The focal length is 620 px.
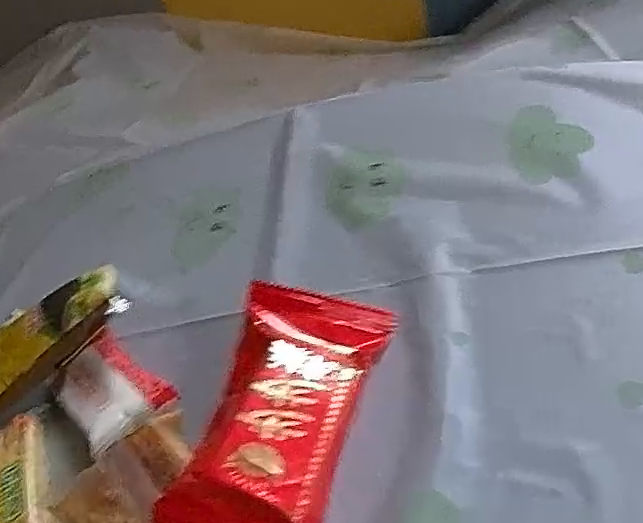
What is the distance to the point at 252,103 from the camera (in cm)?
72.8

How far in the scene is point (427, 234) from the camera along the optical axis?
0.947ft

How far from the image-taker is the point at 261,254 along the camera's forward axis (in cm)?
31.7

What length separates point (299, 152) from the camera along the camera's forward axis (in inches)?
14.51

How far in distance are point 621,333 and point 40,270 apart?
1.144 ft

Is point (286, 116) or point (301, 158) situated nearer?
point (301, 158)

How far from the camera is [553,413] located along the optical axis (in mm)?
206

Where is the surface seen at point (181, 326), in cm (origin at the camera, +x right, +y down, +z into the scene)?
(-7.0, 3.0, 30.0)

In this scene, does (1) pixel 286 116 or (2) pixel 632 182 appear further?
(1) pixel 286 116

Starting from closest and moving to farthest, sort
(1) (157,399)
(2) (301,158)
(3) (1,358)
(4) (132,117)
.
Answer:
(1) (157,399)
(3) (1,358)
(2) (301,158)
(4) (132,117)

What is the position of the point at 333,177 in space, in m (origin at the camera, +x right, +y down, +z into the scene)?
(0.006, -0.047, 0.341)

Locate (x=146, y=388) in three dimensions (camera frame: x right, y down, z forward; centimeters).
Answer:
(-8.0, 5.4, 26.6)

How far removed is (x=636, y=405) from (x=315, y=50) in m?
0.72

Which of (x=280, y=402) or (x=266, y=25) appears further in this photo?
(x=266, y=25)

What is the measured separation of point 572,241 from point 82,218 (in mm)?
316

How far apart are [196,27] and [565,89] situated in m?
0.67

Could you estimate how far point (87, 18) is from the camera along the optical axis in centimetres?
92.2

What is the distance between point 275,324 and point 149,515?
0.09 meters

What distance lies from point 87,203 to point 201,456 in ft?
0.88

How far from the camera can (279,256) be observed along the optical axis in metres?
0.31

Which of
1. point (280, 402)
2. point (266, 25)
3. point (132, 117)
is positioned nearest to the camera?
point (280, 402)

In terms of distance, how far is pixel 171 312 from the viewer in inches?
12.22

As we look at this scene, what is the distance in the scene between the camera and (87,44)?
0.83 meters
